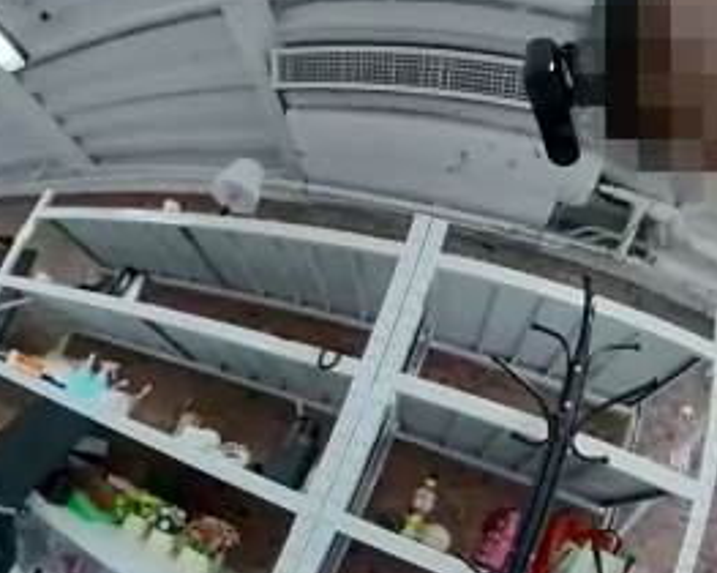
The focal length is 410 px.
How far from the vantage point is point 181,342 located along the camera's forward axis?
177.3cm

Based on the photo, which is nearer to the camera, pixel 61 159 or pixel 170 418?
pixel 170 418

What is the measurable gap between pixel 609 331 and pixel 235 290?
1.680m

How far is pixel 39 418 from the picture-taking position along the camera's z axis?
117.7cm

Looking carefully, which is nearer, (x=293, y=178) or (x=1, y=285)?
(x=1, y=285)

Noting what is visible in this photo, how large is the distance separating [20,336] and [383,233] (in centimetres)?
248.3

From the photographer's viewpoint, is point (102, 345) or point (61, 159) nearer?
point (102, 345)

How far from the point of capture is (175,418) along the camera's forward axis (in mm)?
1854

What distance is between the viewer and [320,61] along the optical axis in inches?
72.95

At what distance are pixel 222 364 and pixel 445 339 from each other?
1029 mm

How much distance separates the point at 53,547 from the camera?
128.3cm

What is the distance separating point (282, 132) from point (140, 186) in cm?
132.2

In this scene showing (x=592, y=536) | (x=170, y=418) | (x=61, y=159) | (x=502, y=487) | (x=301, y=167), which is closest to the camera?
(x=592, y=536)

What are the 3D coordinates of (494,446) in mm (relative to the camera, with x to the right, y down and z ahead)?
(509, 536, 1419)

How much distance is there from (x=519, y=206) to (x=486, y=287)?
2.641 feet

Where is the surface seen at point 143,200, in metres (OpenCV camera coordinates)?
(-1.513, -0.713, 2.865)

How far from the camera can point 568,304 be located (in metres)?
1.290

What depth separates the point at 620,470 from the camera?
1.000 meters

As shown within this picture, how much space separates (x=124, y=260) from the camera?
225.7 centimetres

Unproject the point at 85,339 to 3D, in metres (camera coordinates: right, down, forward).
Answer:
(-1.636, 0.229, 2.166)

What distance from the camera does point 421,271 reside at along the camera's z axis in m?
1.379

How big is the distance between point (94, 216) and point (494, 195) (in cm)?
188.1

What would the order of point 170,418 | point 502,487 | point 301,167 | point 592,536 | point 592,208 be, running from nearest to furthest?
point 592,536
point 502,487
point 170,418
point 592,208
point 301,167
